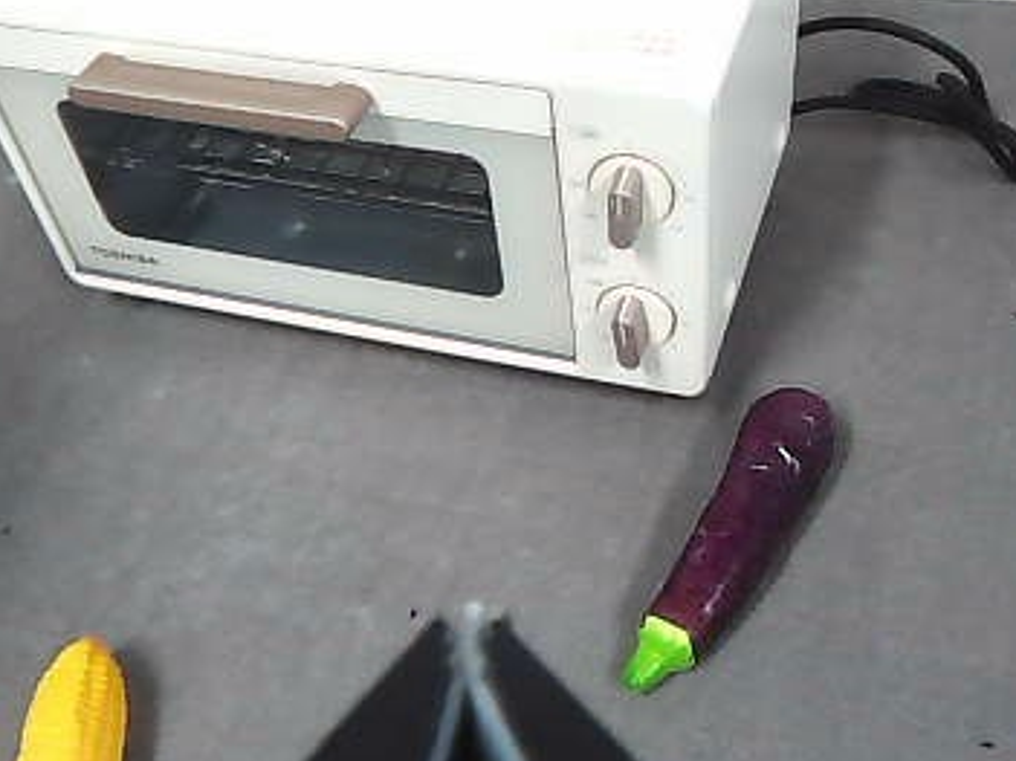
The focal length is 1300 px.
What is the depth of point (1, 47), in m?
0.602
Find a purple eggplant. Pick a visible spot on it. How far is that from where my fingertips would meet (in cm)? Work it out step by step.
Where the fingertips would meet: at (476, 646), depth ≈ 13.4 cm
Purple eggplant: at (780, 458), depth ≈ 58.2 cm
Ahead = object depth - fingertip depth = 58.2 - 13.4 = 44.8 cm
Right of the fingertips ≈ 13.5 cm
Down from the fingertips ≈ 0.3 cm
Straight-line distance = sqrt(ahead^2 + right^2 + down^2) = sqrt(44.8^2 + 13.5^2 + 0.3^2) = 46.8 cm
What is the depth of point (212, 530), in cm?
63.8
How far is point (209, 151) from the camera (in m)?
0.625
